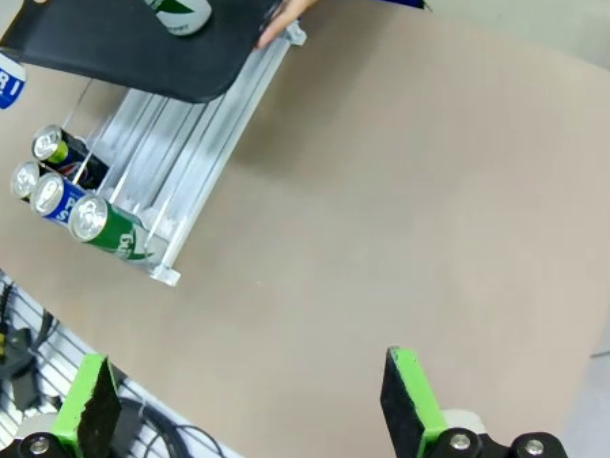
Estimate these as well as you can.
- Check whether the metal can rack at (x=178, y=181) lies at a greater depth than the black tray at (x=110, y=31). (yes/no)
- yes
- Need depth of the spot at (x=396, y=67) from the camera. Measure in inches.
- about 23.5 inches
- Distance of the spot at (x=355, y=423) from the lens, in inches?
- about 19.5 inches
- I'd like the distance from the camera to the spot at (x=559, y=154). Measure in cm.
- about 51.5 centimeters
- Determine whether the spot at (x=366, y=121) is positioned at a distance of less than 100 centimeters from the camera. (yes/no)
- yes
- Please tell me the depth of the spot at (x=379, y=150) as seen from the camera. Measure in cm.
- about 57.3 centimeters
